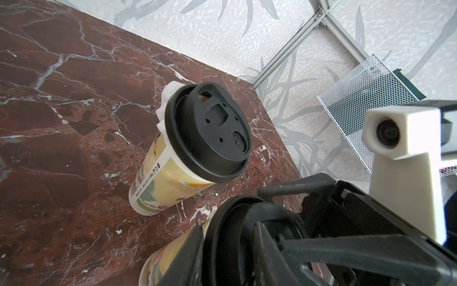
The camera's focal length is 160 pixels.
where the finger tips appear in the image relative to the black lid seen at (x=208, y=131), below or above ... Below.
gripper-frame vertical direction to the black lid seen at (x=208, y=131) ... Up.
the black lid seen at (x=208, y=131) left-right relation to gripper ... Left.
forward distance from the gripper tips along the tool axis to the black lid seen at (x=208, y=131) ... 1.9 inches.
